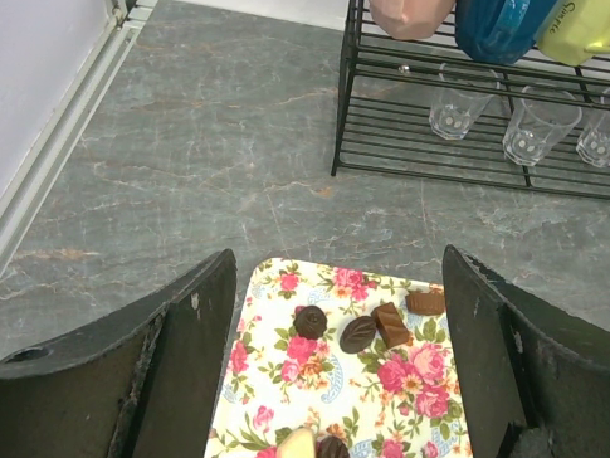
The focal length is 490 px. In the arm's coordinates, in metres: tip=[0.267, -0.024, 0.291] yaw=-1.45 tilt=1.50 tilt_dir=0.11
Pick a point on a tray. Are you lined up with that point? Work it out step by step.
Tray: pixel (391, 404)
Where the gripper would land if lowered vertically: (295, 432)
Error right in the picture ~ 0.075 m
Error up in the picture ~ 0.024 m
Picture right, in the arm's axes = (cos(yaw), sin(yaw)) = (cos(-1.45), sin(-1.45)) = (0.121, -0.993)
Picture up, in the arm's axes = (-sin(yaw), cos(yaw)) = (0.993, 0.121)
Move = error right * picture right + error up * picture up = 0.075 * (0.121, -0.993) + 0.024 * (0.993, 0.121) = (0.033, -0.072) m
Target = tip + move = (0.267, -0.024) + (0.033, -0.072) = (0.300, -0.096) m
Length of the move = sqrt(0.033**2 + (-0.072)**2) = 0.079 m
Lined up (within 0.02 m)? 0.079 >= 0.02, so no
